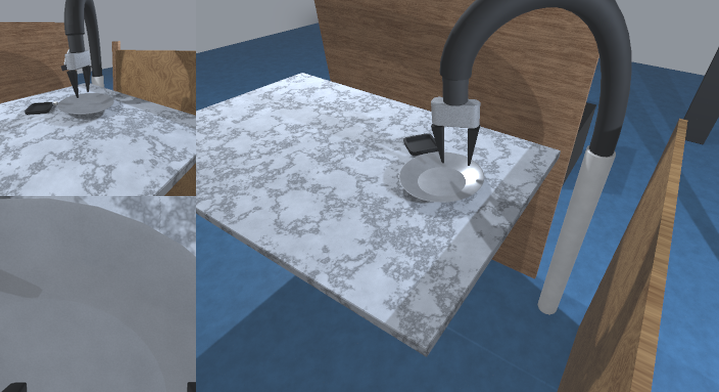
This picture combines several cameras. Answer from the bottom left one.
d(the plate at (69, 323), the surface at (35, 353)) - 26 millimetres.
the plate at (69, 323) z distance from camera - 155 millimetres.
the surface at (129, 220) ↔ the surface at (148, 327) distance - 61 millimetres.
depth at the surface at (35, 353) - 160 millimetres.
